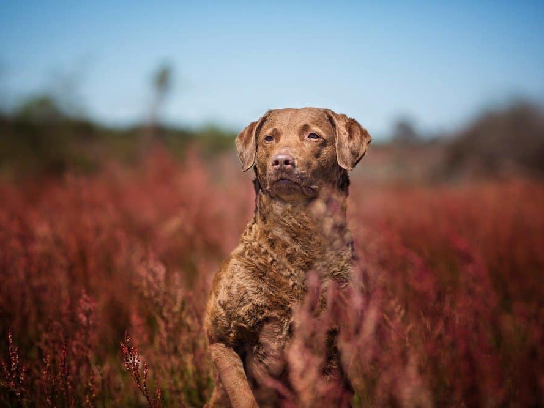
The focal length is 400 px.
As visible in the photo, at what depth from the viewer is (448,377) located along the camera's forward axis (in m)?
1.76

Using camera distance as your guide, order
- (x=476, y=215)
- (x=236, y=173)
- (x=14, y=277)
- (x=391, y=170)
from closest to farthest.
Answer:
1. (x=14, y=277)
2. (x=476, y=215)
3. (x=236, y=173)
4. (x=391, y=170)

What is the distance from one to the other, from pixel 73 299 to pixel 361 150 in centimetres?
259

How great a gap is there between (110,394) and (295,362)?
1.50 metres

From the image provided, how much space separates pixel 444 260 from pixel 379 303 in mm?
3200

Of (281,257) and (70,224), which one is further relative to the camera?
(70,224)

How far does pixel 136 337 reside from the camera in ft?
8.51

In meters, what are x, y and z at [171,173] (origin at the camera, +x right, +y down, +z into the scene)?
(-2.42, -0.73, 9.60)

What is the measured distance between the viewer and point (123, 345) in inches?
68.6

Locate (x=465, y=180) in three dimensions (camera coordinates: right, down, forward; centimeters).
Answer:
(827, -99, 1702)

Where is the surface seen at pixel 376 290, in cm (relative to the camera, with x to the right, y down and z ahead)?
(58, 48, 222)

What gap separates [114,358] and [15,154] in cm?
1492

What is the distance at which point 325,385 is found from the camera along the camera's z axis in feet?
5.84

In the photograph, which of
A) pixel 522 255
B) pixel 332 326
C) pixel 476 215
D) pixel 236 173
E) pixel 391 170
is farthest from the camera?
pixel 391 170

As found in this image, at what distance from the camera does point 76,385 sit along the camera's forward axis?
7.06 ft

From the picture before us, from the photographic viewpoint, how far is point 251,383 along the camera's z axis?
1912 millimetres

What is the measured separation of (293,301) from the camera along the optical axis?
68.1 inches

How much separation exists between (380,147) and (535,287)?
17453 millimetres

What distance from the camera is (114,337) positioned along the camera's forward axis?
3.14m

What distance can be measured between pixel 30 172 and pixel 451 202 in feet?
44.9

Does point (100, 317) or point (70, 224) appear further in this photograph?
point (70, 224)

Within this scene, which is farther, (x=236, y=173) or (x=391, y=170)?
(x=391, y=170)

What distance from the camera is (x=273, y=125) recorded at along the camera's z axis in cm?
216
